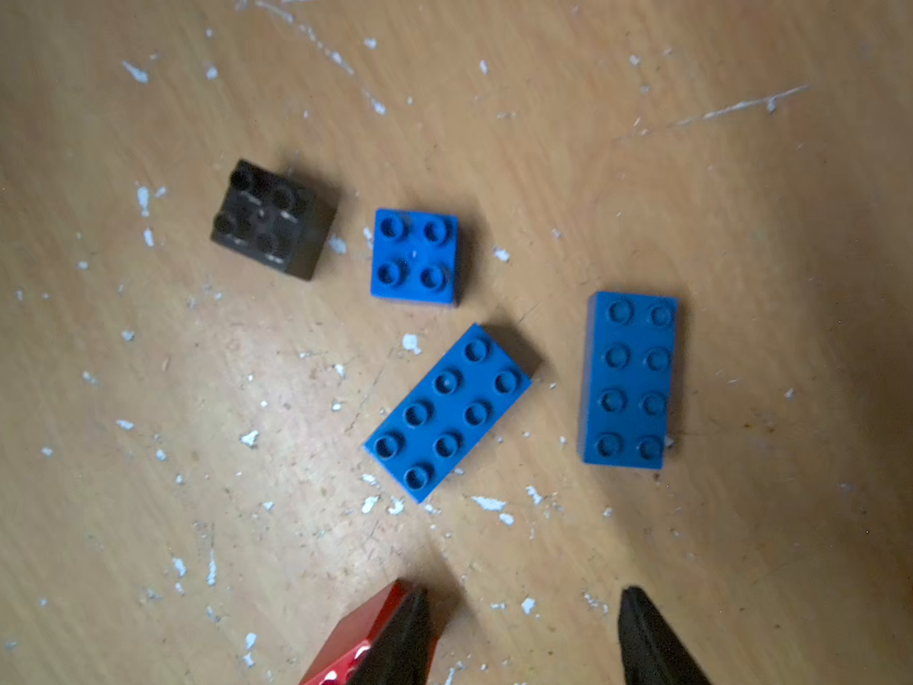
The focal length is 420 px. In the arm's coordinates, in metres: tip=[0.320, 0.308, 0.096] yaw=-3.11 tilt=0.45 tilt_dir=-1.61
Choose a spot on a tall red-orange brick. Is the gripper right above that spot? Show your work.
Tall red-orange brick: pixel (337, 658)
Spot straight below the gripper: (509, 494)
Offset right in the image ~ -0.060 m
Offset up in the image ~ -0.043 m
Image right, in the arm's axes = (cos(yaw), sin(yaw)) = (cos(-3.11), sin(-3.11)) = (-1.000, -0.032)
Image up, in the arm's axes = (-sin(yaw), cos(yaw)) = (0.032, -1.000)
Move = offset right * image right + offset up * image up = -0.060 * (-1.000, -0.032) + (-0.043) * (0.032, -1.000) = (0.059, 0.045) m
Target = tip + move = (0.320, 0.308) + (0.059, 0.045) = (0.379, 0.353) m
Length of the move = sqrt(0.059**2 + 0.045**2) = 0.074 m
Lined up (within 0.02 m)? 0.074 >= 0.02, so no
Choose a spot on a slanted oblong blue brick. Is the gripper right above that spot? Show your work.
Slanted oblong blue brick: pixel (448, 411)
Spot straight below the gripper: (509, 494)
Offset right in the image ~ -0.024 m
Offset up in the image ~ 0.036 m
Image right, in the arm's axes = (cos(yaw), sin(yaw)) = (cos(-3.11), sin(-3.11)) = (-1.000, -0.032)
Image up, in the arm's axes = (-sin(yaw), cos(yaw)) = (0.032, -1.000)
Move = offset right * image right + offset up * image up = -0.024 * (-1.000, -0.032) + 0.036 * (0.032, -1.000) = (0.025, -0.035) m
Target = tip + move = (0.320, 0.308) + (0.025, -0.035) = (0.345, 0.273) m
Length of the move = sqrt(0.025**2 + (-0.035)**2) = 0.043 m
Lined up (within 0.02 m)? 0.043 >= 0.02, so no
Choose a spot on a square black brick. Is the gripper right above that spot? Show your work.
Square black brick: pixel (270, 217)
Spot straight below the gripper: (509, 494)
Offset right in the image ~ -0.091 m
Offset up in the image ~ 0.104 m
Image right, in the arm's axes = (cos(yaw), sin(yaw)) = (cos(-3.11), sin(-3.11)) = (-1.000, -0.032)
Image up, in the arm's axes = (-sin(yaw), cos(yaw)) = (0.032, -1.000)
Move = offset right * image right + offset up * image up = -0.091 * (-1.000, -0.032) + 0.104 * (0.032, -1.000) = (0.094, -0.101) m
Target = tip + move = (0.320, 0.308) + (0.094, -0.101) = (0.414, 0.207) m
Length of the move = sqrt(0.094**2 + (-0.101)**2) = 0.138 m
Lined up (within 0.02 m)? 0.138 >= 0.02, so no
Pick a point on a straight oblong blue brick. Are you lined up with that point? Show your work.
Straight oblong blue brick: pixel (629, 380)
Spot straight below the gripper: (509, 494)
Offset right in the image ~ 0.045 m
Offset up in the image ~ 0.047 m
Image right, in the arm's axes = (cos(yaw), sin(yaw)) = (cos(-3.11), sin(-3.11)) = (-1.000, -0.032)
Image up, in the arm's axes = (-sin(yaw), cos(yaw)) = (0.032, -1.000)
Move = offset right * image right + offset up * image up = 0.045 * (-1.000, -0.032) + 0.047 * (0.032, -1.000) = (-0.043, -0.048) m
Target = tip + move = (0.320, 0.308) + (-0.043, -0.048) = (0.277, 0.260) m
Length of the move = sqrt((-0.043)**2 + (-0.048)**2) = 0.064 m
Lined up (within 0.02 m)? 0.064 >= 0.02, so no
